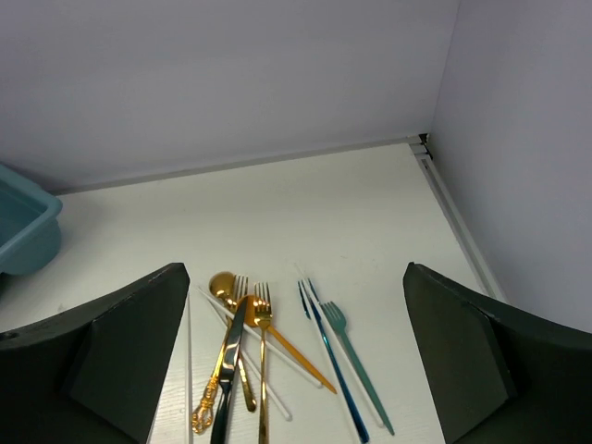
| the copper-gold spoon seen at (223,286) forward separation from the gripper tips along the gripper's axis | 19.8 centimetres |
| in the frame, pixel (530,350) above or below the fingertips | Below |
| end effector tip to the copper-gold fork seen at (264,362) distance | 35.2 centimetres |
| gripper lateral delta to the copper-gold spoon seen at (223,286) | Left by 10.4 centimetres |
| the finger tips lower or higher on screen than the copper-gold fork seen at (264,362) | Higher |
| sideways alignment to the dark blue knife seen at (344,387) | Right by 6.2 centimetres |
